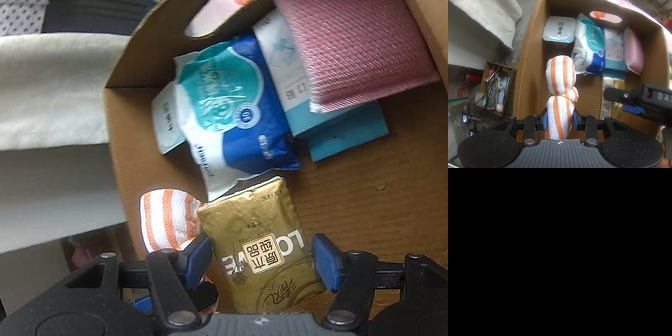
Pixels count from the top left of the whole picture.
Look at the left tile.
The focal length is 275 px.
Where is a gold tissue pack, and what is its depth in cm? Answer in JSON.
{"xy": [260, 242], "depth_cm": 12.6}
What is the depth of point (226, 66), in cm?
20.6
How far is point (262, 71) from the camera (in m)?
0.201
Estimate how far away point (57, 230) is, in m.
0.518
